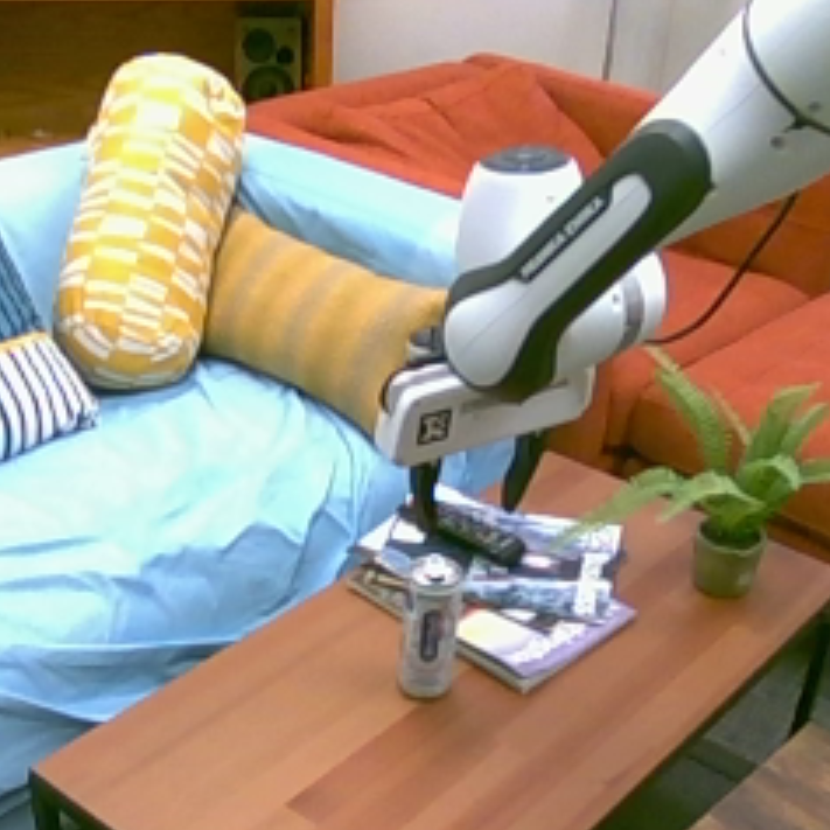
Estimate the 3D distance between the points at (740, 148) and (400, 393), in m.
0.37
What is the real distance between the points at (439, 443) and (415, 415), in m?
0.04
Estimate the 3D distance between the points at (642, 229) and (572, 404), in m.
0.36
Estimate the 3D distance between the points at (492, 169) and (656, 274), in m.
0.14
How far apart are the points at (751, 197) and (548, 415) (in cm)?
37.8
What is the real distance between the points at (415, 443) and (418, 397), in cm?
4.4
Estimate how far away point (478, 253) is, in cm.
105.1
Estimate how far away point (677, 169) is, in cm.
82.1
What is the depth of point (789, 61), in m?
0.77
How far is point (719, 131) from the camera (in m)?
0.81
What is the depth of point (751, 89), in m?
0.80
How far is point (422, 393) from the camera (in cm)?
111.5
